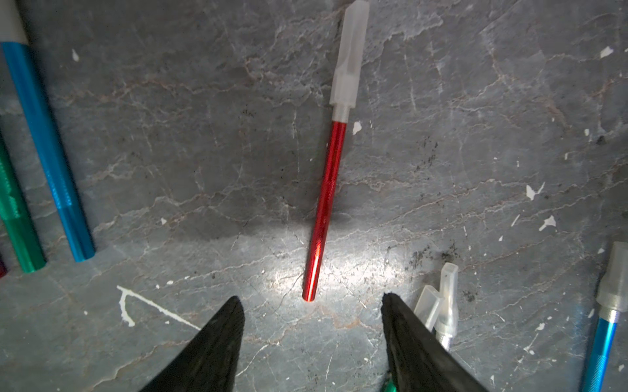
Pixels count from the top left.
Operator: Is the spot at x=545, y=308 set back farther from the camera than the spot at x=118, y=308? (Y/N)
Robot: Y
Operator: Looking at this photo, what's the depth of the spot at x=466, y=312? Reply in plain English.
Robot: 14.4 centimeters.
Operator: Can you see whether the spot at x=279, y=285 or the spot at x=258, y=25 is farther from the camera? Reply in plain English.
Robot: It's the spot at x=279, y=285.
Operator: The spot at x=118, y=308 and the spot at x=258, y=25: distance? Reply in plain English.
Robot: Close to 16.1 centimeters.
